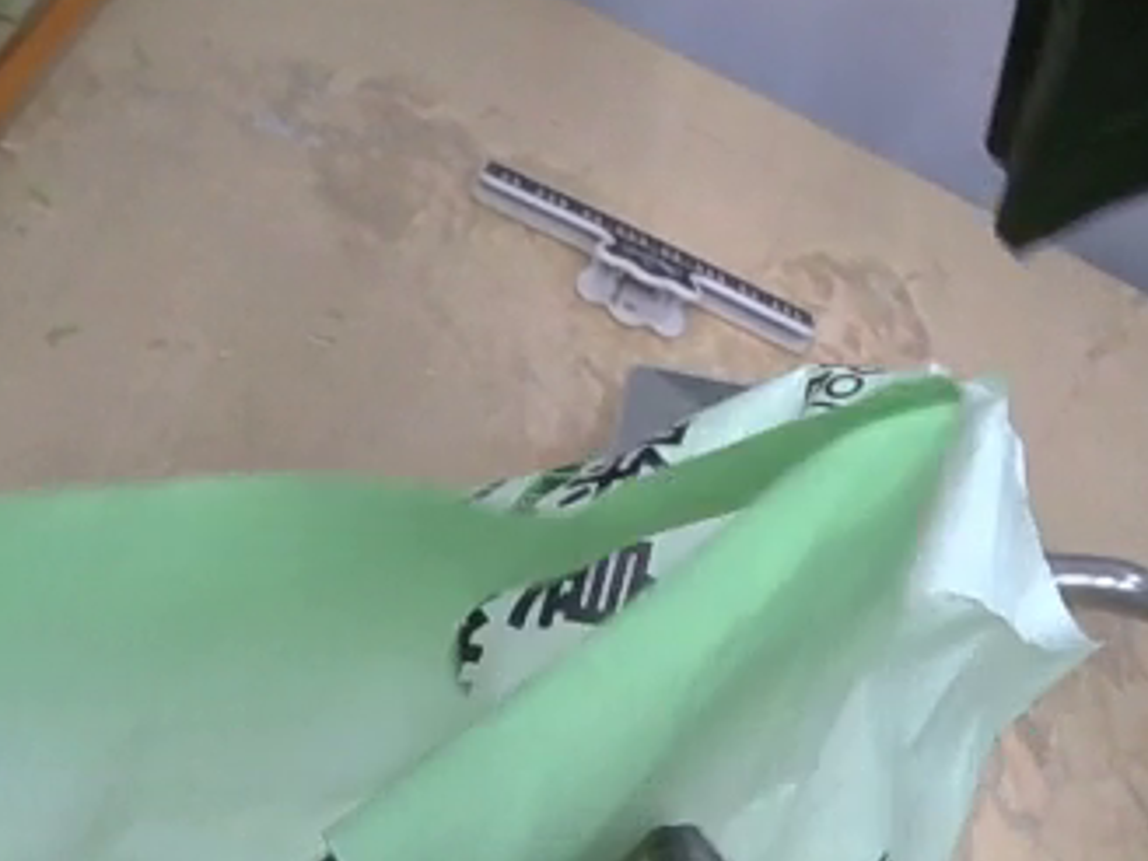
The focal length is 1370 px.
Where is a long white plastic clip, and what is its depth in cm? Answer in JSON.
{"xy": [645, 281], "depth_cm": 53.0}
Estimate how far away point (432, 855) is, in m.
0.134
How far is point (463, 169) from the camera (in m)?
0.544
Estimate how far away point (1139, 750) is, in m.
0.528
